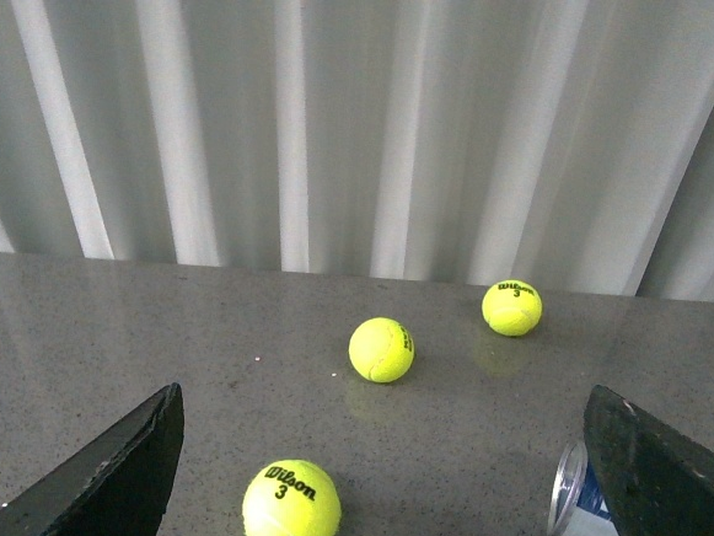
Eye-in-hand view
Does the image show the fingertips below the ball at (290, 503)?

No.

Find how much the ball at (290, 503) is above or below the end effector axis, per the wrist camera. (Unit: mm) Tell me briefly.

Looks like 208 millimetres down.

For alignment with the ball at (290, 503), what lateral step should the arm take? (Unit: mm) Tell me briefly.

About 38 millimetres to the left, I think.

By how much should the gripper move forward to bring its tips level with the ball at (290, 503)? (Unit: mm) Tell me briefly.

About 136 millimetres along the axis.

